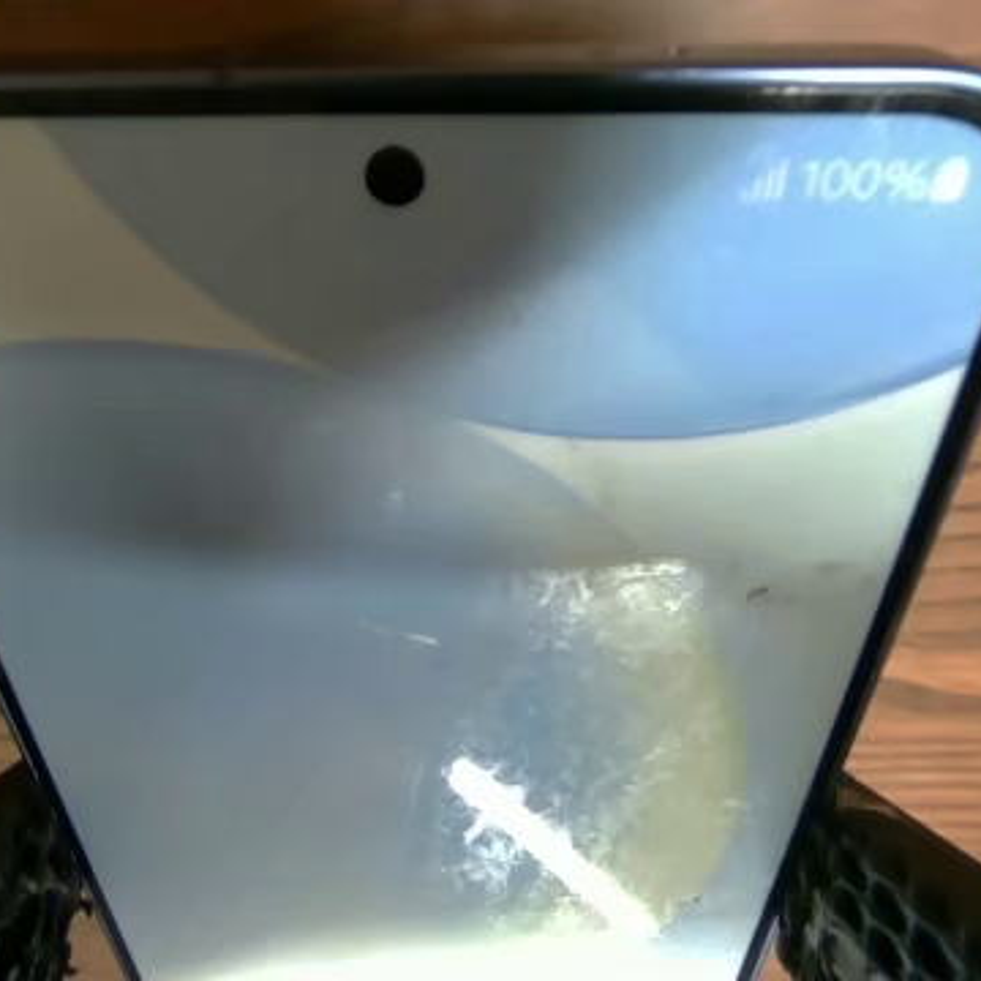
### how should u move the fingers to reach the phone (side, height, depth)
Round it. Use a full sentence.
To bring the fingertips to the phone, the gripper must move 0.00 meters to the left, 0.05 meters up and 0.02 meters back.

